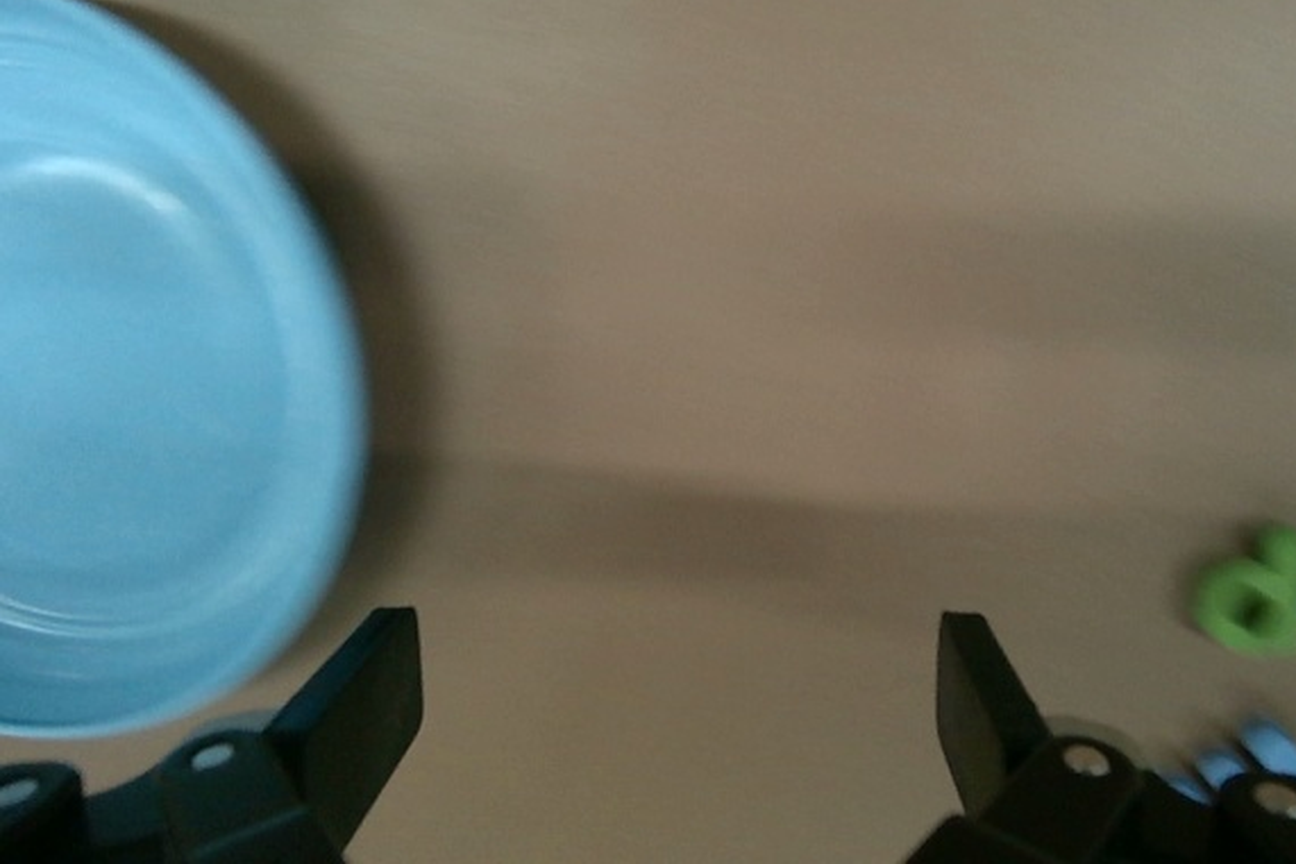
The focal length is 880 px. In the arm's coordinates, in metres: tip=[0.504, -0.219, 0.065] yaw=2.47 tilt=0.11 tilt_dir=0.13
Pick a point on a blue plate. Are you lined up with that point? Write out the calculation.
Blue plate: at (184, 375)
Where the gripper would land: (715, 516)
Gap right in the image: about -0.142 m
Gap up in the image: about 0.040 m
Image right, in the arm's axes = (cos(yaw), sin(yaw)) = (cos(2.47), sin(2.47)) = (-0.783, 0.622)
Image up, in the arm's axes = (-sin(yaw), cos(yaw)) = (-0.622, -0.783)
Move = gap right * image right + gap up * image up = -0.142 * (-0.783, 0.622) + 0.040 * (-0.622, -0.783) = (0.086, -0.120) m
Target = tip + move = (0.504, -0.219) + (0.086, -0.120) = (0.590, -0.339) m
Length of the move = sqrt(0.086^2 + (-0.120)^2) = 0.148 m
Lined up (within 0.02 m)? 0.148 >= 0.02, so no
